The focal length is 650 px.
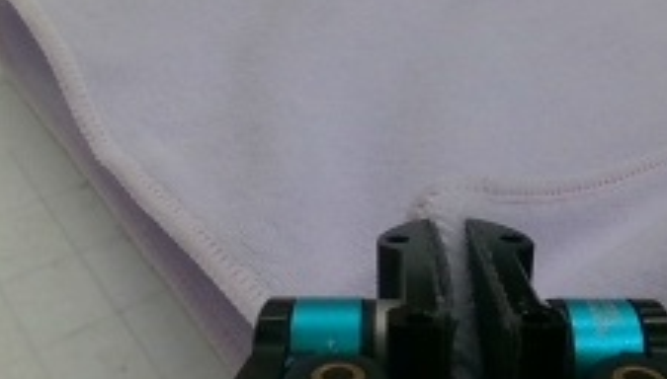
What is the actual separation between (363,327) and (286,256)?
0.253 feet

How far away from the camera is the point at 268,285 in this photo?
0.440 ft

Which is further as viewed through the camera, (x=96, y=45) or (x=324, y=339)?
(x=96, y=45)

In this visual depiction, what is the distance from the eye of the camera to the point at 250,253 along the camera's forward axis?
0.150 metres

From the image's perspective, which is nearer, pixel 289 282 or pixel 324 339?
pixel 324 339

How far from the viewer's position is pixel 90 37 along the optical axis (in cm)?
21.4

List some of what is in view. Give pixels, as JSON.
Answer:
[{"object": "stitched hem", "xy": [585, 182]}]

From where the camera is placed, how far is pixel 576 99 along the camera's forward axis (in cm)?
23.4

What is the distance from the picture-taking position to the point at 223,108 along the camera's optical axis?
0.206 m

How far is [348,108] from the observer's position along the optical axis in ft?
0.702

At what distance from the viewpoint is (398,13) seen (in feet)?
0.872

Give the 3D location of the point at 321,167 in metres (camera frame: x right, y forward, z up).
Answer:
(-0.003, 0.189, 0.006)

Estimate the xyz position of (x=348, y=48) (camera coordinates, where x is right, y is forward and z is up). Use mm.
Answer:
(6, 241, 51)

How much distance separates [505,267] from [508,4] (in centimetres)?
22.1

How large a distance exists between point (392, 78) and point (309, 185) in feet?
0.223

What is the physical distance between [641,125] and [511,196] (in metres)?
0.111

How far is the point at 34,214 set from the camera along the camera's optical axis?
0.594ft

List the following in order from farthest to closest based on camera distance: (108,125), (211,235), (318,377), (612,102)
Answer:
1. (612,102)
2. (108,125)
3. (211,235)
4. (318,377)
